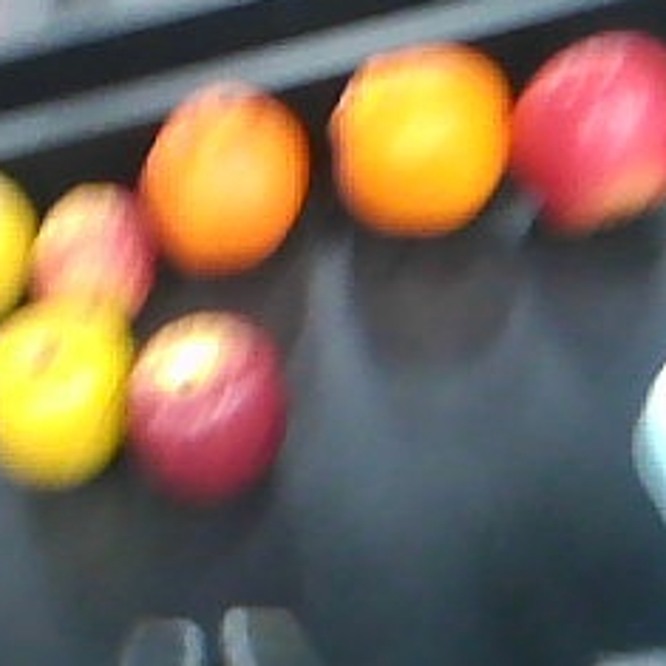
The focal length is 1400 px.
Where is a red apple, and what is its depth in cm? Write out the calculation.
Position in the image: (610, 114)
Opposite edges: (566, 49), (646, 208)
Size in pixels = sqrt((646 - 566)^2 + (208 - 49)^2) = 178 px
Physical size ≈ 9.5 cm
Distance from the camera = focal length * physical size / size in pixels = 1400 * 9.5 / 178 = 74.7 cm
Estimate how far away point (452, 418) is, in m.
0.70
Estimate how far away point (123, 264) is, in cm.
75.4
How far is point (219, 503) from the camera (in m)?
0.68
